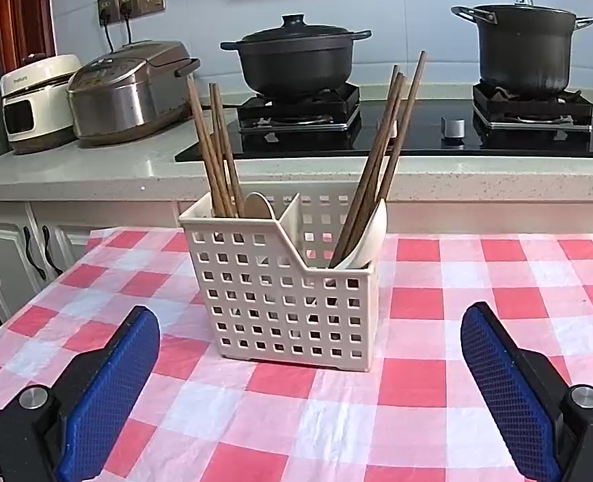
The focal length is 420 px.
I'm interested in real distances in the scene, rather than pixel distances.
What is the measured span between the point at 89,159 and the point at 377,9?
783 mm

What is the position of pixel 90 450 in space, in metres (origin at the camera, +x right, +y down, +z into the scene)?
(-0.046, 0.047, 0.077)

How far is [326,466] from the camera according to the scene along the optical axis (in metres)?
0.27

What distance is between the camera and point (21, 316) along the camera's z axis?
0.47 meters

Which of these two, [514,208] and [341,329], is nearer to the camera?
[341,329]

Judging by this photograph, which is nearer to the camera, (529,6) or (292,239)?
(292,239)

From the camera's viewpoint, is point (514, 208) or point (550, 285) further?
point (514, 208)

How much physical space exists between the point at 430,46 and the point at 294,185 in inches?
31.98

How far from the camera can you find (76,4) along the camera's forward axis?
1.12 m

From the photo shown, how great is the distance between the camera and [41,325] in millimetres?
449

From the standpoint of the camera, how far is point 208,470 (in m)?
0.28

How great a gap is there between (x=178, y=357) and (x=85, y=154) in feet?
2.14

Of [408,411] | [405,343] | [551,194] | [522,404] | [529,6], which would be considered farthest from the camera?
[529,6]

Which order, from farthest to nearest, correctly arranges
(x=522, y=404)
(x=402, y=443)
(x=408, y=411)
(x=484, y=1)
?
1. (x=484, y=1)
2. (x=408, y=411)
3. (x=402, y=443)
4. (x=522, y=404)

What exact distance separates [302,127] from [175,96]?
386mm

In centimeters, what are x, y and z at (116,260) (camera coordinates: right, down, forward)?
(-27.0, 3.3, 59.3)

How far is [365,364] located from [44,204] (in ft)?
2.34

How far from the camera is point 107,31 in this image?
1136 millimetres

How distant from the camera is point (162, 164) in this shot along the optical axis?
0.68 metres

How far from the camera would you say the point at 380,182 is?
1.066 feet

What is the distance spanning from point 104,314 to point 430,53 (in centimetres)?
94.9

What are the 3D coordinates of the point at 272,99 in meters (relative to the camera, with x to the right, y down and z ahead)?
(-0.048, -0.272, 0.783)

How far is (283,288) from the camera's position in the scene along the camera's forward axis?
1.075 feet
